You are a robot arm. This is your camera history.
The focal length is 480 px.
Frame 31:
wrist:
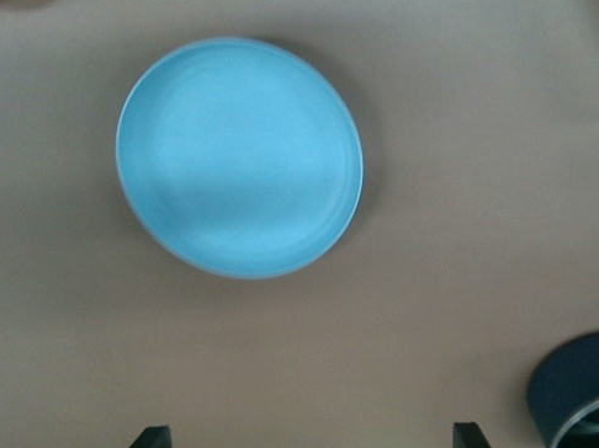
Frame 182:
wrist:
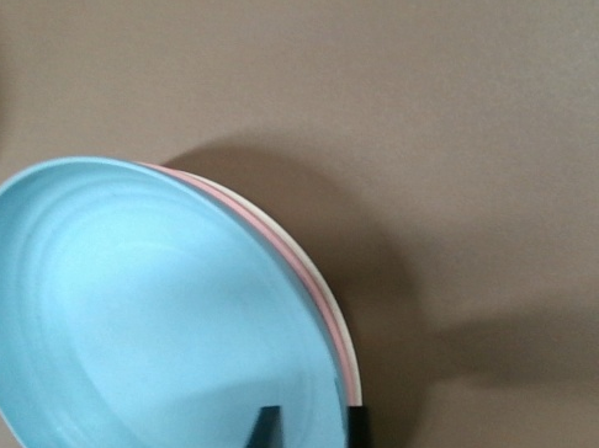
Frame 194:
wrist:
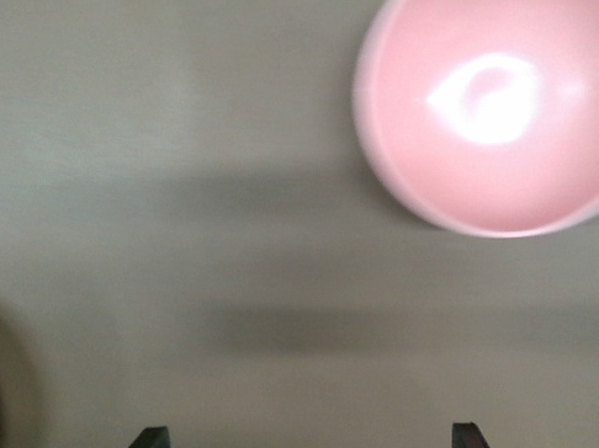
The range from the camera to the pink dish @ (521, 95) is 0.253 m.
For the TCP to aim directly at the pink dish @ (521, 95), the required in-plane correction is 0.106 m to the right and 0.135 m up.
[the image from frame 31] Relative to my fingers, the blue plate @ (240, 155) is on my left.
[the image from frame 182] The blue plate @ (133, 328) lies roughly 0.108 m from the fingertips.
